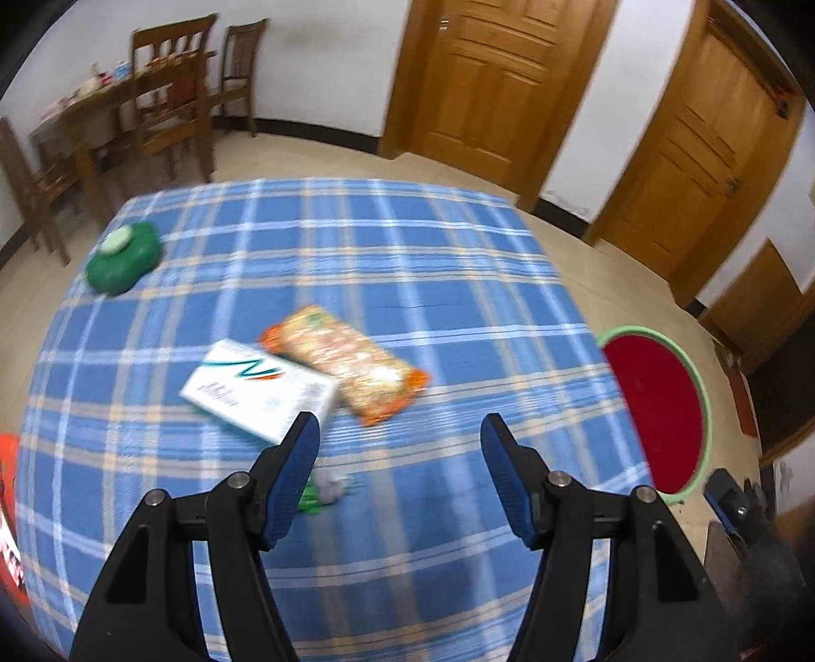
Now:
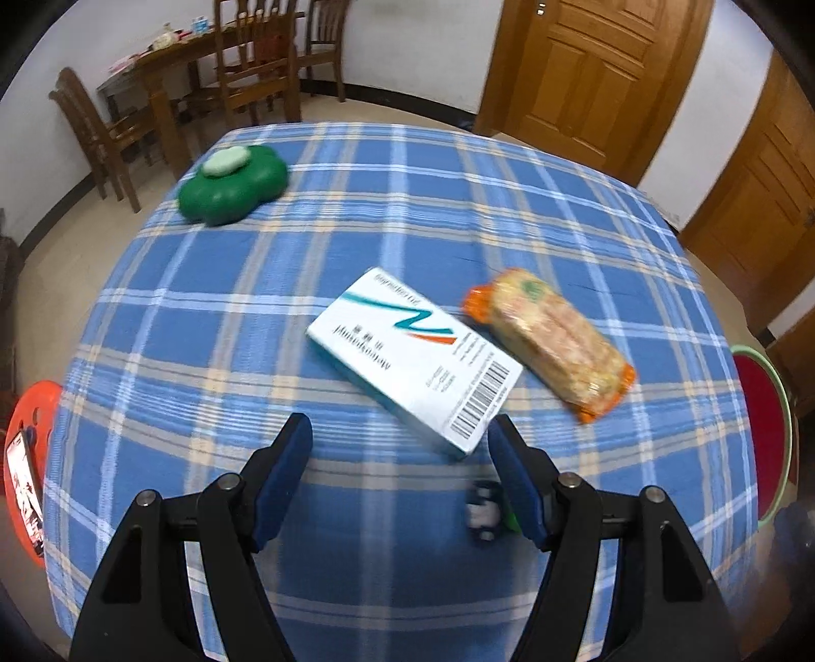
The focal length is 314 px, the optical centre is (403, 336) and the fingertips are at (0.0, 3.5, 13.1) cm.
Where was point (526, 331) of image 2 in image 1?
[303, 357]
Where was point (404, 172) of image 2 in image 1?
[248, 230]
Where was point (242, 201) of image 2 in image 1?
[127, 275]
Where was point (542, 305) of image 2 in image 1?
[318, 333]
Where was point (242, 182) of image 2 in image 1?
[126, 260]
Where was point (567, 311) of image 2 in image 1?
[349, 334]
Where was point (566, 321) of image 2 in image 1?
[342, 342]
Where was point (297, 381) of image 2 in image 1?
[161, 408]
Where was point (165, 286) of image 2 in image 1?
[82, 347]
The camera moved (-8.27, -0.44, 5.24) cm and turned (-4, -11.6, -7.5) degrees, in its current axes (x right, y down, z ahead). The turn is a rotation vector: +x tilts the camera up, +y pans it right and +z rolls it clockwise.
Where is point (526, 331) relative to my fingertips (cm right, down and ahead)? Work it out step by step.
Match in image 1: (303, 357)
Lens distortion: small
Corrected for the turn = (303, 357) rotated by (4, 11.6, 7.5) degrees = (369, 326)
Parallax in x = 369 − 526 = -157 px
Pixels from centre = 369 − 403 = -34 px
Depth = (focal length × move right − pixels from centre × move ahead) / parallax = (314 × (-8.27) − (-34) × 5.24) / (-157) = (-2596.78 − (-178.16)) / (-157) = -2418.62 / (-157) = 15.4 cm
Right of the camera ≈ 6.4 cm
Down from the camera ≈ -0.3 cm
Offset = (right, down, depth) − fingertips = (6.4, -0.3, 15.4) − (0.0, 3.5, 13.1) = (6.4, -3.8, 2.3) cm
Would closing now pinch that exact spot? no
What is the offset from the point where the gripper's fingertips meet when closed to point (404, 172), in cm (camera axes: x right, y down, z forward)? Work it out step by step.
Match in image 1: (248, 230)
Lens distortion: too large to triangulate
Estimated depth ≈ 24.1 cm
Right of the camera ≈ 0.0 cm
Down from the camera ≈ -13.9 cm
Offset = (right, down, depth) − fingertips = (0.0, -13.9, 24.1) − (0.0, 3.5, 13.1) = (0.0, -17.4, 11.0) cm
Would closing now pinch that exact spot? no
